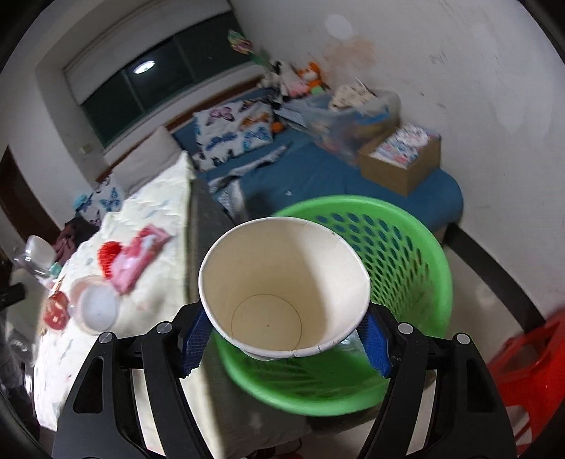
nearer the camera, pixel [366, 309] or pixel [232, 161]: Pixel [366, 309]
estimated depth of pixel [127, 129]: 1.79 metres
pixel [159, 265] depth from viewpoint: 0.28 metres
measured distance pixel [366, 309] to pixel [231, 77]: 2.44 metres
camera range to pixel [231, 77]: 1.83 metres
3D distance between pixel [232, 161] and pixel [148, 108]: 1.56 metres
